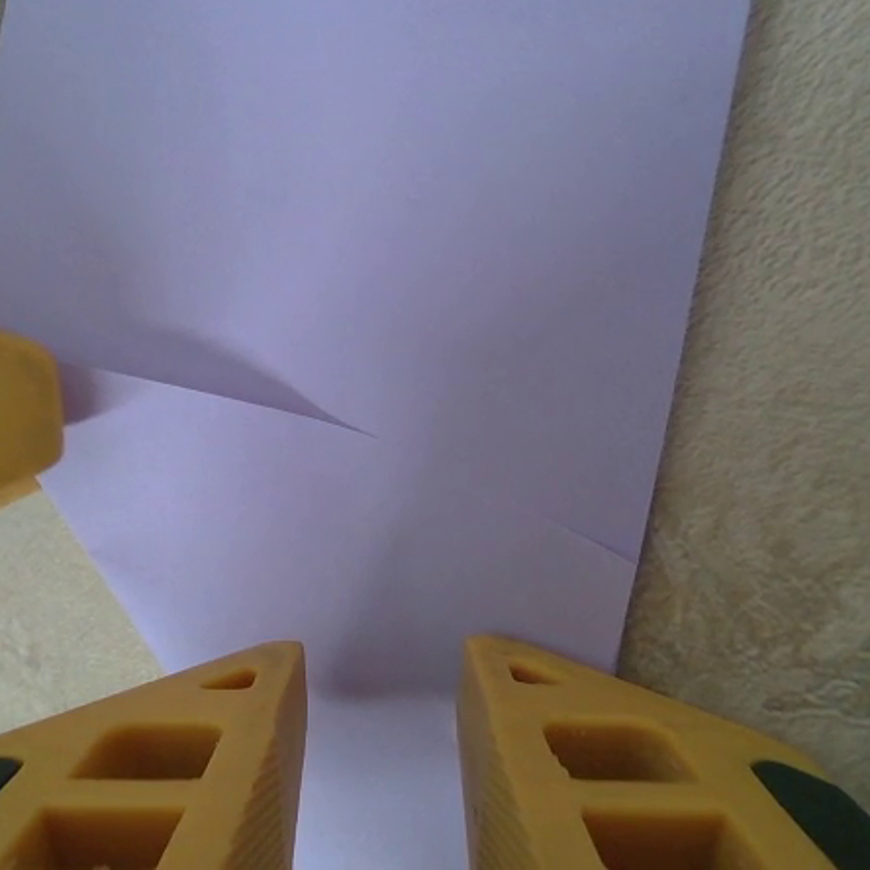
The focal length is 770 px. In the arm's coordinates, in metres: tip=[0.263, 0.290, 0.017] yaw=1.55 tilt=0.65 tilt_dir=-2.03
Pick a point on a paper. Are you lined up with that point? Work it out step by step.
Paper: pixel (339, 204)
Where the gripper would land if it went straight down: (409, 655)
Offset right in the picture ~ -0.009 m
Offset up in the picture ~ 0.056 m
Picture right, in the arm's axes = (cos(yaw), sin(yaw)) = (cos(1.55), sin(1.55)) = (0.021, 1.000)
Picture up, in the arm's axes = (-sin(yaw), cos(yaw)) = (-1.000, 0.021)
Move = offset right * picture right + offset up * picture up = -0.009 * (0.021, 1.000) + 0.056 * (-1.000, 0.021) = (-0.056, -0.008) m
Goal = tip + move = (0.263, 0.290) + (-0.056, -0.008) = (0.207, 0.282) m
Distance to move = sqrt((-0.056)**2 + (-0.008)**2) = 0.057 m
Lined up (within 0.02 m)? 0.057 >= 0.02, so no
